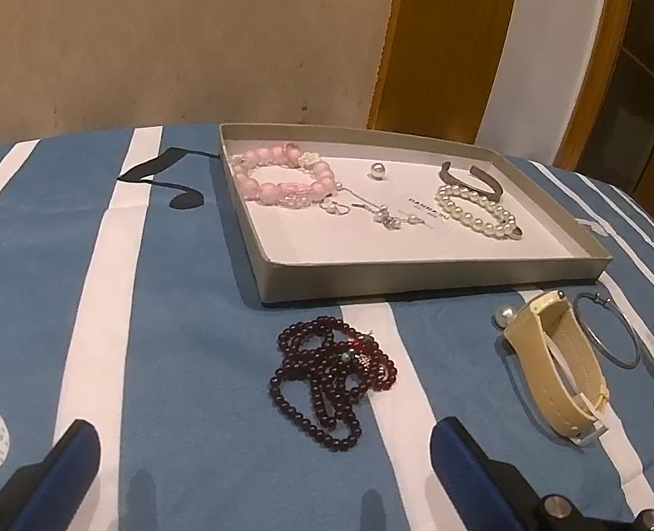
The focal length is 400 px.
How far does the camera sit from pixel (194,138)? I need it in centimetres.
35.3 cm.
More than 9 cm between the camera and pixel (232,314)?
Yes.
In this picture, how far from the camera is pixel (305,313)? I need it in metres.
0.198 m.
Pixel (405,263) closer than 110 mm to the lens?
No.
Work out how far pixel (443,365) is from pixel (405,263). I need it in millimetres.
54 mm.
